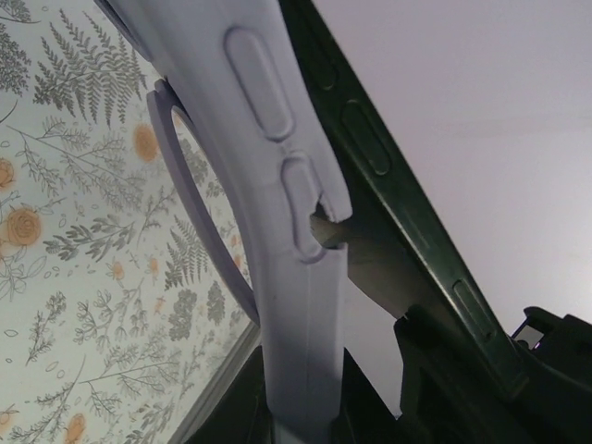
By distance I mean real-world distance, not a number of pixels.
the spot at [114, 169] to the spot at [543, 59] straight line: 65.4 cm
camera range to the spot at [37, 383]: 28.4 cm
estimated depth of the spot at [158, 323]: 43.2 cm
viewer distance to the spot at [543, 59]: 63.1 cm
the spot at [191, 232] depth from viewpoint: 51.3 cm
the spot at [4, 254] camera depth: 26.5 cm
